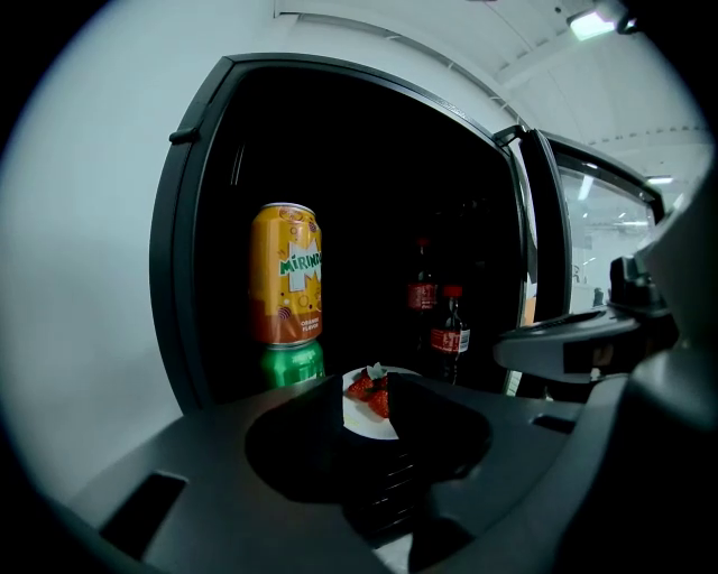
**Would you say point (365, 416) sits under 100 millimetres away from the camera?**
no

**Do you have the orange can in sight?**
yes

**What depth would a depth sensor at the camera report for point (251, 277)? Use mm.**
115

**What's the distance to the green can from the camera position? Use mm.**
126

